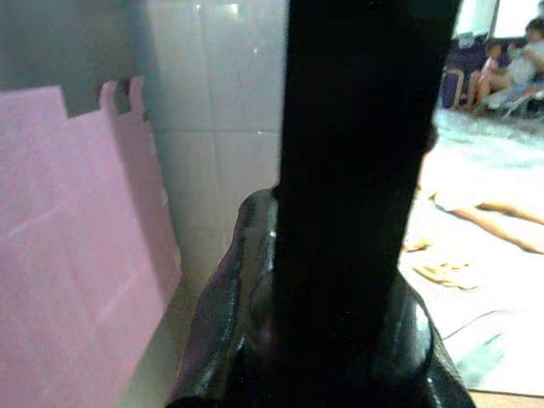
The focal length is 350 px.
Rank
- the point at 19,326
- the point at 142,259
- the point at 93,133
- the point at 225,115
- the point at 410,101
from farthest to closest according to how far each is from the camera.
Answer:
1. the point at 225,115
2. the point at 142,259
3. the point at 93,133
4. the point at 19,326
5. the point at 410,101

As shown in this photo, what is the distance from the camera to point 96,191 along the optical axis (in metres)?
0.436

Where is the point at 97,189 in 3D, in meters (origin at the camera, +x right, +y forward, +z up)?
(-0.222, 0.438, 0.017)

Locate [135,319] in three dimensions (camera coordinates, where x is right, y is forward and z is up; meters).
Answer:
(-0.211, 0.530, -0.178)

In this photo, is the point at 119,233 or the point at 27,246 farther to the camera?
the point at 119,233

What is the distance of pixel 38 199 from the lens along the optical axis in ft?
1.129

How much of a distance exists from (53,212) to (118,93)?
21.2 cm

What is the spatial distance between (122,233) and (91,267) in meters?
0.080

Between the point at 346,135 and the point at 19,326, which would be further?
the point at 19,326

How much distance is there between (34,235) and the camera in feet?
1.109

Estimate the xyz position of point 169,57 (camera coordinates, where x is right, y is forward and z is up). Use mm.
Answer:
(-192, 640, 268)

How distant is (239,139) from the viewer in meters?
0.694

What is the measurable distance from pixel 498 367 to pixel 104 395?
3.314 feet

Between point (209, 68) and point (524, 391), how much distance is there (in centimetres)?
110.2

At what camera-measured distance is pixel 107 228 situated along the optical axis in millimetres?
460

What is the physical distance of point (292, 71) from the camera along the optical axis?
5.3 cm

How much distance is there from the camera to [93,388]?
1.404 ft

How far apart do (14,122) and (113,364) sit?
1.084 feet

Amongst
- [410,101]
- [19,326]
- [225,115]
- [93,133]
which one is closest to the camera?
[410,101]

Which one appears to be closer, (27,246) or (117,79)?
(27,246)

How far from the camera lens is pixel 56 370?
0.368 m

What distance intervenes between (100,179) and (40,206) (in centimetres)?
10.7

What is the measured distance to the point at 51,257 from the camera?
361mm
